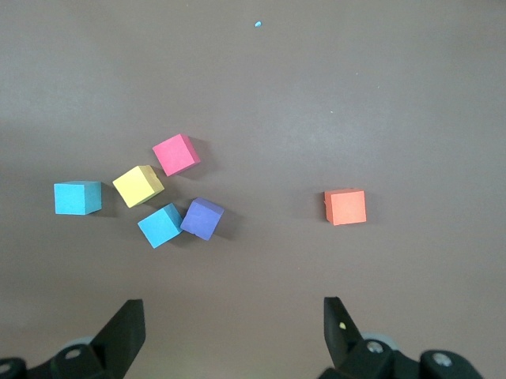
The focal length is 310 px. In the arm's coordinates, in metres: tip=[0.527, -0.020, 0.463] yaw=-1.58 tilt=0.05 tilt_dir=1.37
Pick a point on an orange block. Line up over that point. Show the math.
Orange block: pixel (345, 204)
Where the gripper would land: (259, 195)
Gap right in the image ~ 0.159 m
Gap up in the image ~ -0.011 m
Image right, in the arm's axes = (cos(yaw), sin(yaw)) = (cos(-1.58), sin(-1.58)) = (-0.009, -1.000)
Image up, in the arm's axes = (-sin(yaw), cos(yaw)) = (1.000, -0.009)
Move = gap right * image right + gap up * image up = 0.159 * (-0.009, -1.000) + (-0.011) * (1.000, -0.009) = (-0.012, -0.159) m
New position = tip + move = (0.527, -0.020) + (-0.012, -0.159) = (0.515, -0.179) m
Distance to move = sqrt((-0.012)**2 + (-0.159)**2) = 0.159 m
Lined up before moving (within 0.02 m)? 0.159 >= 0.02, so no
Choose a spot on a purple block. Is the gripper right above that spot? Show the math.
Purple block: pixel (202, 217)
Where the gripper would land: (259, 195)
Gap right in the image ~ -0.106 m
Gap up in the image ~ -0.033 m
Image right, in the arm's axes = (cos(yaw), sin(yaw)) = (cos(-1.58), sin(-1.58)) = (-0.009, -1.000)
Image up, in the arm's axes = (-sin(yaw), cos(yaw)) = (1.000, -0.009)
Move = gap right * image right + gap up * image up = -0.106 * (-0.009, -1.000) + (-0.033) * (1.000, -0.009) = (-0.032, 0.106) m
New position = tip + move = (0.527, -0.020) + (-0.032, 0.106) = (0.495, 0.086) m
Distance to move = sqrt((-0.032)**2 + 0.106**2) = 0.111 m
Lined up (within 0.02 m)? 0.111 >= 0.02, so no
